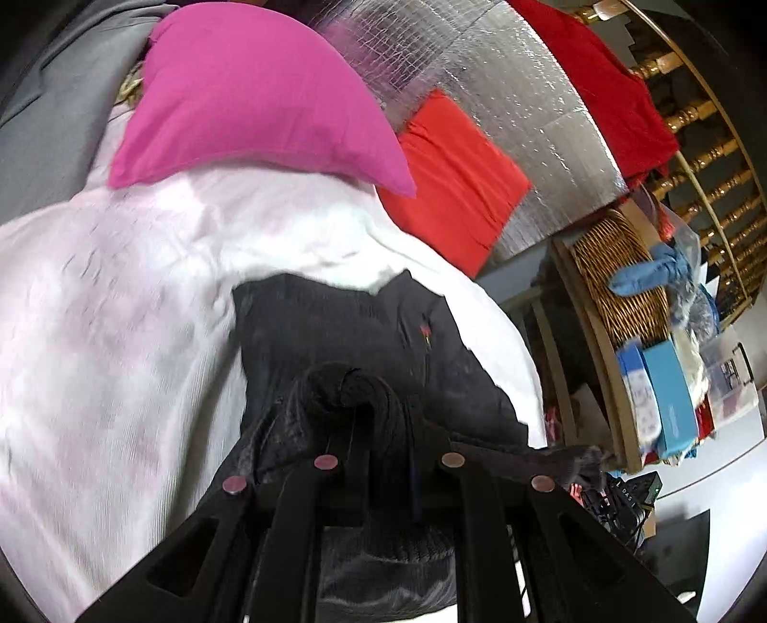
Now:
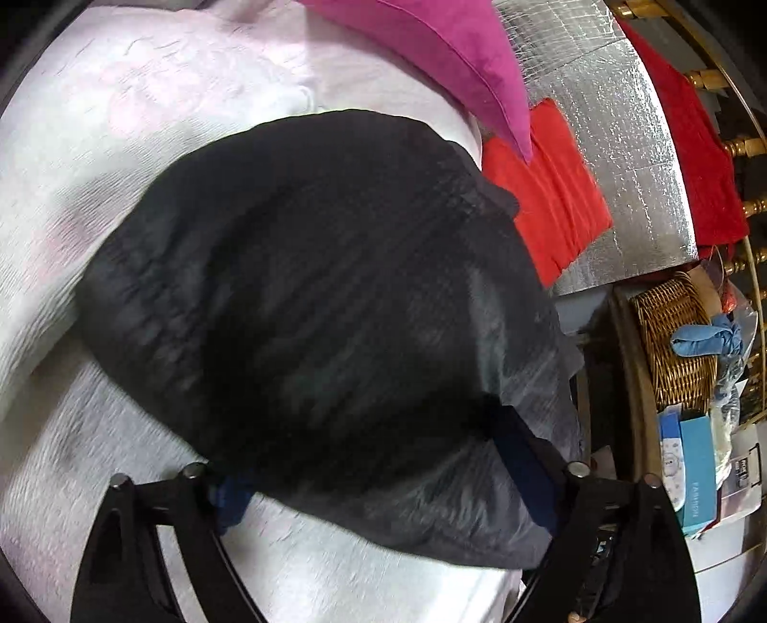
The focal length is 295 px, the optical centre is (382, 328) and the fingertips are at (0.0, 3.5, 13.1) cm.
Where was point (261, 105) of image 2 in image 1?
[184, 302]
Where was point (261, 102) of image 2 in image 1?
[184, 298]
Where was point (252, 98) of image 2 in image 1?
[175, 297]
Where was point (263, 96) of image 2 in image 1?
[182, 289]
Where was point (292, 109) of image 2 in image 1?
[204, 292]
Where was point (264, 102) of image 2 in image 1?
[186, 297]
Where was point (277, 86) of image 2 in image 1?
[186, 262]
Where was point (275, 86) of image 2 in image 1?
[184, 261]
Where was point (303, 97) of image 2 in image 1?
[206, 269]
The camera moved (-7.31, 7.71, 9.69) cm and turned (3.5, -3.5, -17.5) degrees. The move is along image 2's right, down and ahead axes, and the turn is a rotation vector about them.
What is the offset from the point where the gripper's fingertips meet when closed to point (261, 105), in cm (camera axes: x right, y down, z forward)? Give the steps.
In image 1: (184, 302)
Lens distortion: too large to triangulate
Depth by eye ≈ 13.1 cm
Right of the camera ≈ -7.4 cm
Down from the camera ≈ -13.7 cm
Offset = (right, down, depth) - fingertips = (-7.4, -13.7, 13.1) - (0.0, 3.5, 13.1) = (-7.4, -17.2, 0.0) cm
Would the fingertips close on that exact spot? no
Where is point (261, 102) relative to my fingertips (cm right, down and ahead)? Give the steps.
In image 1: (184, 298)
Lens distortion: too large to triangulate
Depth by eye ≈ 13.2 cm
Right of the camera ≈ -7.6 cm
Down from the camera ≈ -14.2 cm
Offset = (right, down, depth) - fingertips = (-7.6, -14.2, 13.2) - (0.0, 3.5, 13.1) = (-7.6, -17.7, 0.1) cm
Would the fingertips close on that exact spot? no
